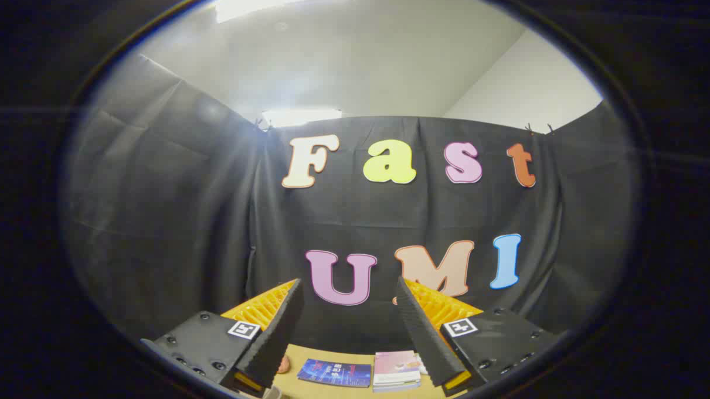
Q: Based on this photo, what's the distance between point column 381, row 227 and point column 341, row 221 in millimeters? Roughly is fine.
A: ~186 millimetres
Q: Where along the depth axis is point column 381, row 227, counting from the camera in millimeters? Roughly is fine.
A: ~822 millimetres
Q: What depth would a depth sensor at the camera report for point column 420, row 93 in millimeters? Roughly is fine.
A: ~2240 millimetres
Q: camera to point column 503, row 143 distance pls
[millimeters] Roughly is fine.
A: ~759 millimetres
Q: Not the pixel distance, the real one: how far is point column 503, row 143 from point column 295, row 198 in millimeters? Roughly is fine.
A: ~1166 millimetres
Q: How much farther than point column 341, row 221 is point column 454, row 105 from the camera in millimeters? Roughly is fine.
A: ~1441 millimetres
